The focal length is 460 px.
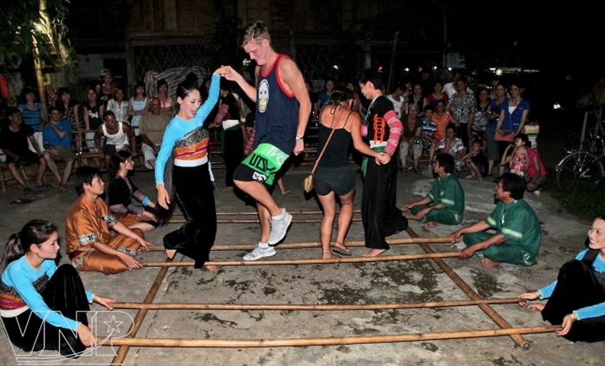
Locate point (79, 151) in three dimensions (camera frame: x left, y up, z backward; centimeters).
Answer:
(445, 63, -906)

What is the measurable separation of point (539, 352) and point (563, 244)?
268cm

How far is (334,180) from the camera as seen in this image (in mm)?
4653

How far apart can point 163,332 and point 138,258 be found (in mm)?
1694

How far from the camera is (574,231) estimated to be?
19.9ft

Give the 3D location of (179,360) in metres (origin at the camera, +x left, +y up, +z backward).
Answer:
(0.91, -1.31, -3.35)

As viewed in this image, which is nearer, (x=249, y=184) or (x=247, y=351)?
(x=247, y=351)

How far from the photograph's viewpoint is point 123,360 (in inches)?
130

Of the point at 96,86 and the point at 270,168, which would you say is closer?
the point at 270,168

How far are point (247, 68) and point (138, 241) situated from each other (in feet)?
33.0

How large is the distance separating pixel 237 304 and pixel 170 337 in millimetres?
597

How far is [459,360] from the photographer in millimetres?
3343

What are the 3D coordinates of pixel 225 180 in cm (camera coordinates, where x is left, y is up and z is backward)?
(145, 5, -854)

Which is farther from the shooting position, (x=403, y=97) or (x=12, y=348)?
(x=403, y=97)

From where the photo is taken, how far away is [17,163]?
832 cm

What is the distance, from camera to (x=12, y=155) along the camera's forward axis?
8062 mm

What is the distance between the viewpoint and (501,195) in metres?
4.74

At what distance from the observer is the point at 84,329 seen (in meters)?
3.30

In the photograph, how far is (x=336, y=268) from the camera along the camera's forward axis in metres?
4.84

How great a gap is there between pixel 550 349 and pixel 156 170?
11.9 feet

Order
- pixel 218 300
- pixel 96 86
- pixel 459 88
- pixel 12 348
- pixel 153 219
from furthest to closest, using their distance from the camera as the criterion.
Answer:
pixel 96 86, pixel 459 88, pixel 153 219, pixel 218 300, pixel 12 348

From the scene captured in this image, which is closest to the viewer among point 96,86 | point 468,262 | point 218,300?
point 218,300

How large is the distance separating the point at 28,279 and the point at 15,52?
6.37 ft
